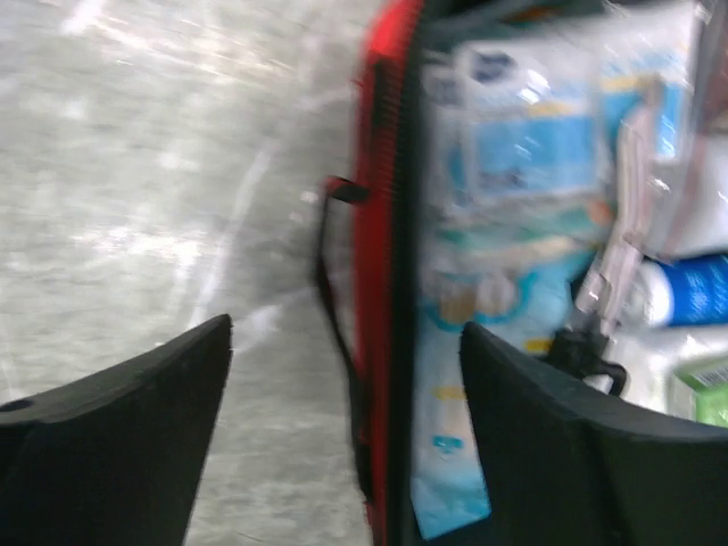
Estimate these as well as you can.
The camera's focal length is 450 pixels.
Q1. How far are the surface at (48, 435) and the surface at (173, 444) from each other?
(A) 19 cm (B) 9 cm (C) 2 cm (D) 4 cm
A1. D

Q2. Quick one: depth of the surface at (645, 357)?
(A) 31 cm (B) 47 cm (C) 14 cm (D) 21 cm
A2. D

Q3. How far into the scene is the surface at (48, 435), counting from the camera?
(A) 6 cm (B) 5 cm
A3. A

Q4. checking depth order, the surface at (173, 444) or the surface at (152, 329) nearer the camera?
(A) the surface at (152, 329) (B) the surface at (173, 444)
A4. B

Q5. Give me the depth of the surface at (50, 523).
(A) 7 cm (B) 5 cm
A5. A

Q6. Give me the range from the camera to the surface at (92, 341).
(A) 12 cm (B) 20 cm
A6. B

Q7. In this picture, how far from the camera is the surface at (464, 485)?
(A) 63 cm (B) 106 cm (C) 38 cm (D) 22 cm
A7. D

